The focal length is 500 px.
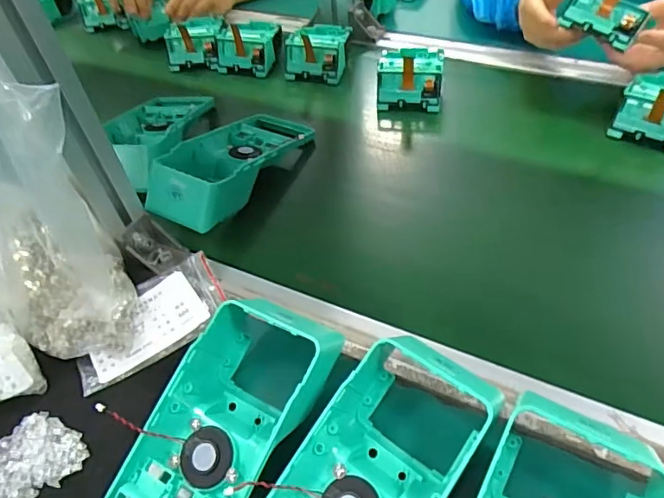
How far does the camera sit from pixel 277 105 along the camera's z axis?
24.11 inches

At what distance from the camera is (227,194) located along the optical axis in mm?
458

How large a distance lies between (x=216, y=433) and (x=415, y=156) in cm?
38.7

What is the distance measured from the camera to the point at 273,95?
0.630 metres

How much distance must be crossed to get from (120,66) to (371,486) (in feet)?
2.117

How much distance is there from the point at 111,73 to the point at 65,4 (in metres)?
0.294

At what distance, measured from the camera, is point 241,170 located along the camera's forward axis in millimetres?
461

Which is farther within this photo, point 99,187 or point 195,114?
point 195,114

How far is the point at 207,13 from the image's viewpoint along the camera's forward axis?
0.742 m

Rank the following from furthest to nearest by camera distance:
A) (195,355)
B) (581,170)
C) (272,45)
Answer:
(272,45) > (581,170) > (195,355)

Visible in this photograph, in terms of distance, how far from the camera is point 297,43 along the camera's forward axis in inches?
25.12

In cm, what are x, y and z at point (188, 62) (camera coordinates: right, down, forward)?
(-19.9, -25.9, 68.8)

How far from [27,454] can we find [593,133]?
58.4cm

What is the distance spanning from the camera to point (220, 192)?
1.467ft

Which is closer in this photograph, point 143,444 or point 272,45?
point 143,444

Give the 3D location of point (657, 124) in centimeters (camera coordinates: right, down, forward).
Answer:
(32.2, -12.3, 49.1)

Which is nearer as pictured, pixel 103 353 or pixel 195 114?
pixel 103 353

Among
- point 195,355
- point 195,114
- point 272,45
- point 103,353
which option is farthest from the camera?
point 272,45

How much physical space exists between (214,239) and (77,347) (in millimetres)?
149

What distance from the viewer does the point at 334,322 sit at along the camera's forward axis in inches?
15.35

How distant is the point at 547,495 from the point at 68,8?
0.982 m

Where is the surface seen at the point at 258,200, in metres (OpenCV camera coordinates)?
(-0.074, -0.050, 0.502)

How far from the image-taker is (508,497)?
11.54 inches
